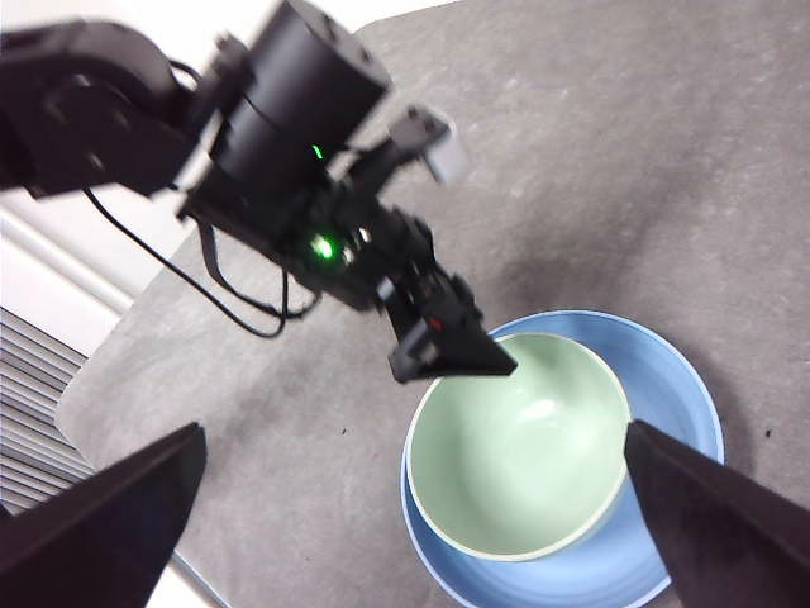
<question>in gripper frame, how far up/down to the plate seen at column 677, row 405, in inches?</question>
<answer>Move the gripper 4.3 in down.</answer>
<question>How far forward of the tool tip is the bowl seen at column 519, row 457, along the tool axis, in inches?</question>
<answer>Roughly 8.0 in.</answer>
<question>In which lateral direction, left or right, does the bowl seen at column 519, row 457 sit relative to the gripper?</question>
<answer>Right, as far as I can tell.</answer>
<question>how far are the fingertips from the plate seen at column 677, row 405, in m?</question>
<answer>Roughly 0.268 m.</answer>
